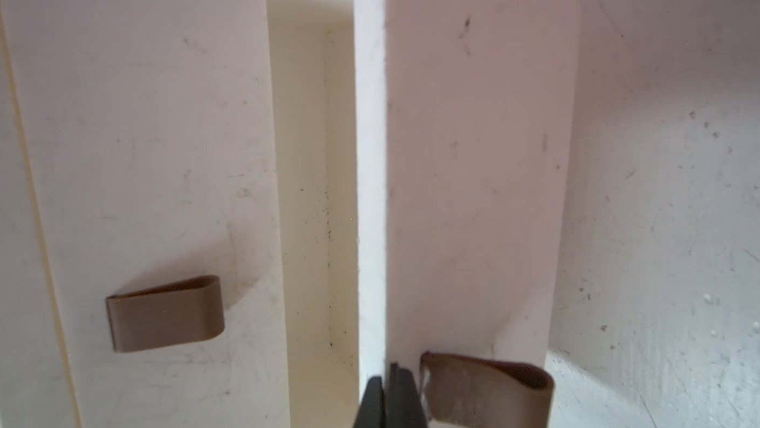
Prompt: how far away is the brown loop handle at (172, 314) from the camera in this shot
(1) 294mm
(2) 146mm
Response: 2

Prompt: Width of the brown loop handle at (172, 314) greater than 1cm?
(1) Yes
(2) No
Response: 1

